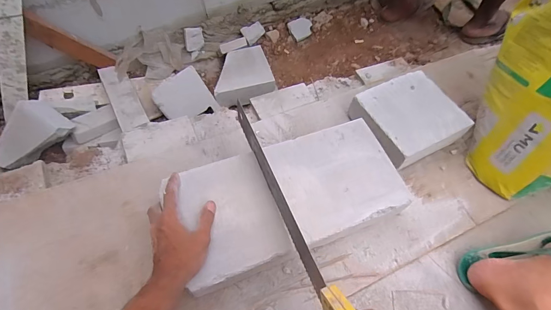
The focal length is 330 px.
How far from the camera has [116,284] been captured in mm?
533

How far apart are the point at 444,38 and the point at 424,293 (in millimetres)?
881

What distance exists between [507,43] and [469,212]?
338 mm

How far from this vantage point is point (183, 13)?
1.011 m

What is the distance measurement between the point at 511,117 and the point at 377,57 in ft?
1.781

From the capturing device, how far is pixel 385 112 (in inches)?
26.35

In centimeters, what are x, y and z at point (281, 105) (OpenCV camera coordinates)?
(1.3, -11.5, 75.5)

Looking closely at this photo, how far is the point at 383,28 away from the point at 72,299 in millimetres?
1169

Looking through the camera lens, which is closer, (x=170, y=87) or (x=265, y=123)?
(x=265, y=123)

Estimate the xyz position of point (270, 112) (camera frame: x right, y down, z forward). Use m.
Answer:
(-0.011, -0.097, 0.744)

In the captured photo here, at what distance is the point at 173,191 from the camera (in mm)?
519

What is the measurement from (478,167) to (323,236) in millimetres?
386

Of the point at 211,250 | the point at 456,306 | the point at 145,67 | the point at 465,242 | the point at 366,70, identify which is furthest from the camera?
the point at 145,67

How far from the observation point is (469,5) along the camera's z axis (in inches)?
45.93

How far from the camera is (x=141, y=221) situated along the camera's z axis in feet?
1.962

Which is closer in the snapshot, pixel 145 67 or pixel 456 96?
pixel 456 96

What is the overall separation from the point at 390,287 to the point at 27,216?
2.101ft

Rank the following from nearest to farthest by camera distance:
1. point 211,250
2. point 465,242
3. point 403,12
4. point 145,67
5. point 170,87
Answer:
point 211,250
point 465,242
point 170,87
point 145,67
point 403,12

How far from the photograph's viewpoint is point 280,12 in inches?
44.27

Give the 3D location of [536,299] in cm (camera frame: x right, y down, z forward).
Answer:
(39.7, 22.0, 49.9)

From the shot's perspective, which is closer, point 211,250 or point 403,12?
point 211,250

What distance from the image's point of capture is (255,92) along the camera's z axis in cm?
95.9

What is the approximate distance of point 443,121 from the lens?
66.6 centimetres
